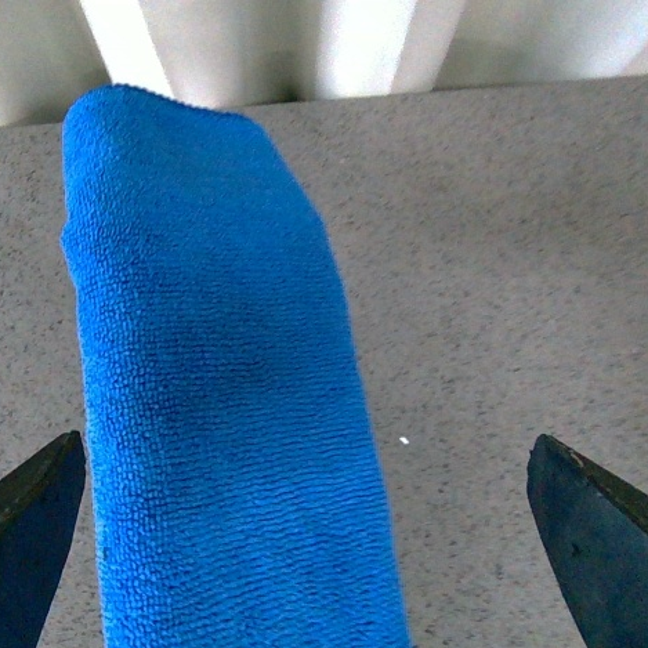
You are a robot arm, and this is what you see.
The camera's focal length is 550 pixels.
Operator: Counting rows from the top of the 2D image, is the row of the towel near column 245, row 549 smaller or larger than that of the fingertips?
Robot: larger
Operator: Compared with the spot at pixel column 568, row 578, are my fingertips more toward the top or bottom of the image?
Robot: top
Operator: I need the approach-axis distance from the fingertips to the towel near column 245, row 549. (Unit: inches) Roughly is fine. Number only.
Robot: 1
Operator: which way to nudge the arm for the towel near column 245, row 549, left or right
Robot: left
